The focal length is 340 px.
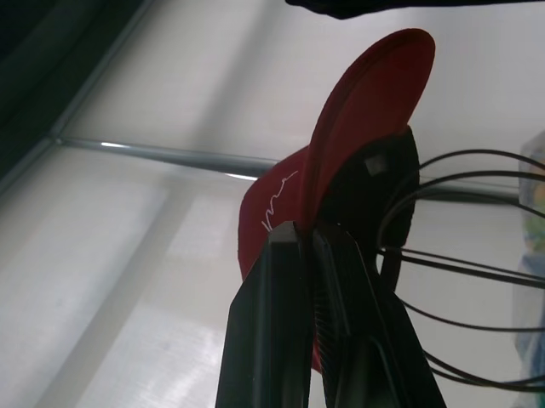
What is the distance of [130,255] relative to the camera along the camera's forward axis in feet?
2.889

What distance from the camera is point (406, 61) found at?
102 millimetres

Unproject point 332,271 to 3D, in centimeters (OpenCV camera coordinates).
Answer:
(1.3, 1.4, 7.2)

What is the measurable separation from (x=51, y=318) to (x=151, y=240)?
1.033 ft

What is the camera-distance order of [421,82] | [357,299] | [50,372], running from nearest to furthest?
[357,299]
[421,82]
[50,372]

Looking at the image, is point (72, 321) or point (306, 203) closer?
point (306, 203)

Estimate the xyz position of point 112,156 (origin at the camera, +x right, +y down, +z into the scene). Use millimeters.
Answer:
(-507, -156, 1060)

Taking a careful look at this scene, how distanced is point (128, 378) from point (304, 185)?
844mm

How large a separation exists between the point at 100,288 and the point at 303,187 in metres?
0.915

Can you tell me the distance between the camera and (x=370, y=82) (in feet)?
0.339

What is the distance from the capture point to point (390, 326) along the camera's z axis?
0.064 m

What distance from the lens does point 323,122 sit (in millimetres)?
88

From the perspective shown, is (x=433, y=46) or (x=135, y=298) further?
(x=135, y=298)

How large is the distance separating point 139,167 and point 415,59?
1011 millimetres

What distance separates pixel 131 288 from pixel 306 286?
874mm

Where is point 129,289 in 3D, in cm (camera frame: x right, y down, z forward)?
(-35.9, 21.1, 84.1)

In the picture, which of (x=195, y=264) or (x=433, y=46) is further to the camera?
(x=195, y=264)

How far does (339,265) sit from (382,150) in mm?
93

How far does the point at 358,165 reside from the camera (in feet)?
0.440

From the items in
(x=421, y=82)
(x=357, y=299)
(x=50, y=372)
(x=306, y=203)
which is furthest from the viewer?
(x=50, y=372)

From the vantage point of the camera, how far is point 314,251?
0.083m

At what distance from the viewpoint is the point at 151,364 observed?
0.756 meters

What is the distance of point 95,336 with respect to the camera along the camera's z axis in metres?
0.812
